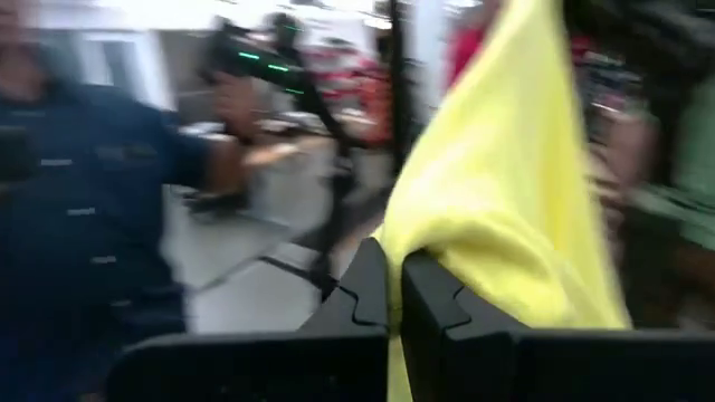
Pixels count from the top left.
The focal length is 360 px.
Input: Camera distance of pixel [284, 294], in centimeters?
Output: Around 238.8 cm
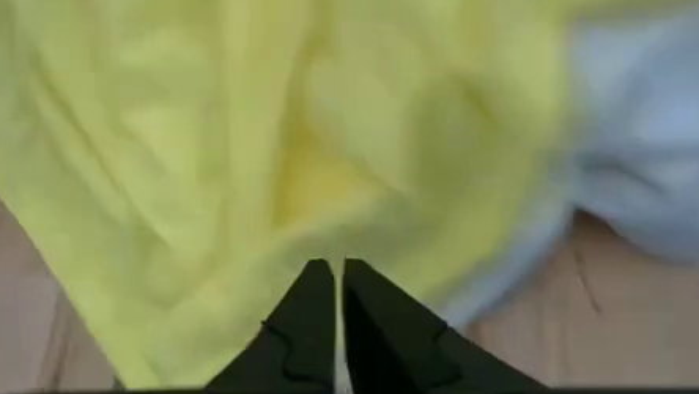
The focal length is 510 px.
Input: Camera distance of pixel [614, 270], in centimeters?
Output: Around 20.5 cm
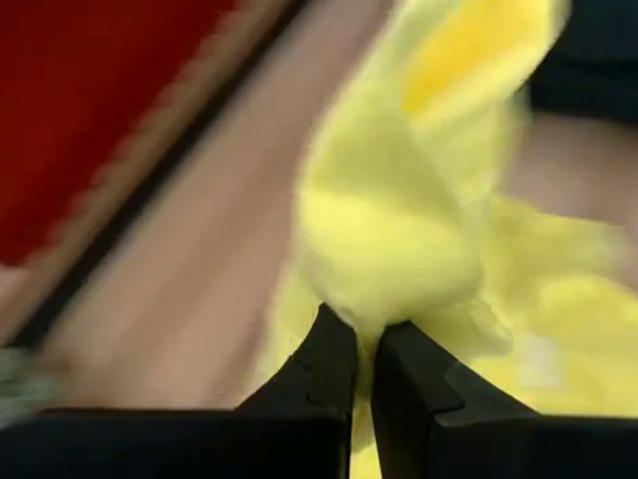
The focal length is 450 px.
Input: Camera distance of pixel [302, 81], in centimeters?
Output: Around 43.1 cm
